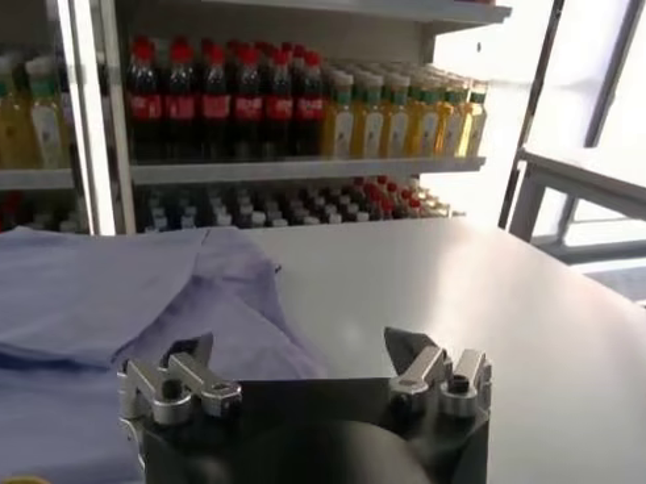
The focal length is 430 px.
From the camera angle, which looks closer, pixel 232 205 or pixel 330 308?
pixel 330 308

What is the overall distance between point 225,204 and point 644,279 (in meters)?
2.150

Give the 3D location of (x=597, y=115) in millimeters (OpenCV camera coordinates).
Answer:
(1242, -576, 2044)

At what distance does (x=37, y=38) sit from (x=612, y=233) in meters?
2.700

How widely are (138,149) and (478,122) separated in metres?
0.825

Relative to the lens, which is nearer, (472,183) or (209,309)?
(209,309)

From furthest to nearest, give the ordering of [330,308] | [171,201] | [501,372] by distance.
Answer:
[171,201] → [330,308] → [501,372]

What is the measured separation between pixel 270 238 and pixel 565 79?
6.557ft

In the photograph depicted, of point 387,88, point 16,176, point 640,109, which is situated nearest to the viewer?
point 16,176

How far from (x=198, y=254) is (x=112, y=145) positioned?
0.515m

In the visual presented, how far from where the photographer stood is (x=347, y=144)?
1.037 metres

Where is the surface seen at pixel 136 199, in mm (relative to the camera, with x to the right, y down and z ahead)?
(-487, -111, 1086)

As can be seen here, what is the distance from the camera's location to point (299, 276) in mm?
380

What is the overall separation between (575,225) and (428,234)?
86.47 inches

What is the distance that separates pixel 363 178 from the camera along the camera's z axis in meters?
1.291

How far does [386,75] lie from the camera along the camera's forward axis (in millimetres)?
1038

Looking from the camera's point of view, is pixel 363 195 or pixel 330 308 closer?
pixel 330 308

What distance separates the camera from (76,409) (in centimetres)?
22.2

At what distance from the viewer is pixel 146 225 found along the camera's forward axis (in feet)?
3.324

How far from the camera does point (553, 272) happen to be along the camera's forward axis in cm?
43.4

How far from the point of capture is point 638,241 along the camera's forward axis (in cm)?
244.3

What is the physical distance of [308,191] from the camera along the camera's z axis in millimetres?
1272

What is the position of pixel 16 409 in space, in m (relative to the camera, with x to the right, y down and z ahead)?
(-0.164, 0.090, 0.217)
